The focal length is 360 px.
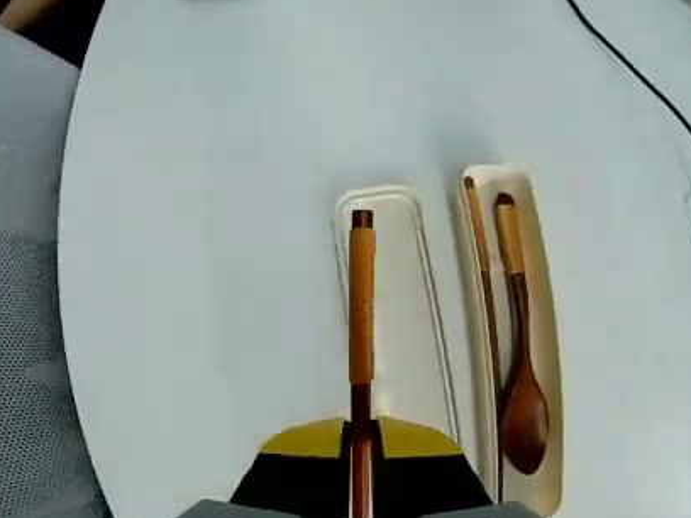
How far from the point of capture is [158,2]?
273 mm

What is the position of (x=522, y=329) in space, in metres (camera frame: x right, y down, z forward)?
(0.109, 0.043, 0.199)

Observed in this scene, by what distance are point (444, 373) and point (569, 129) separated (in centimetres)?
22.9

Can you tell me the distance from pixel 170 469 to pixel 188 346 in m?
0.088

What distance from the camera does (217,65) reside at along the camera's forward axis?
25.1cm

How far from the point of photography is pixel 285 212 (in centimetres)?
22.5

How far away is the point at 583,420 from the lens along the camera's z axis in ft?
0.653

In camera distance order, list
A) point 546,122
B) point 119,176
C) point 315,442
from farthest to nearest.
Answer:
point 546,122 > point 119,176 > point 315,442

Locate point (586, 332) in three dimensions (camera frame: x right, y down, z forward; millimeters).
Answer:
(175, 53, 213)

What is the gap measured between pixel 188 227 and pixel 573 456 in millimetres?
317

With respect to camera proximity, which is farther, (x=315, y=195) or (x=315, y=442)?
(x=315, y=195)

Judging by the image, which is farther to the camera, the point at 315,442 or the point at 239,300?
the point at 239,300

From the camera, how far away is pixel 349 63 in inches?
9.97

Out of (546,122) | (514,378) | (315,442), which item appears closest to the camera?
(315,442)

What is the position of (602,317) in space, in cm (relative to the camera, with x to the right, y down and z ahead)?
(19.2, 4.4, 21.6)

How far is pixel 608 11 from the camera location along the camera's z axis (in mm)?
309

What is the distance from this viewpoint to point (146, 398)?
7.70 inches

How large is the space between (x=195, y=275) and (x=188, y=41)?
0.216m

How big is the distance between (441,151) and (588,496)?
295 millimetres

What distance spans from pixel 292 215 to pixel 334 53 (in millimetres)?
144

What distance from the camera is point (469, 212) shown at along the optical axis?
0.218 meters

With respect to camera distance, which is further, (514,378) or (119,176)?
(119,176)

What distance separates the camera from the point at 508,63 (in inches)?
10.33
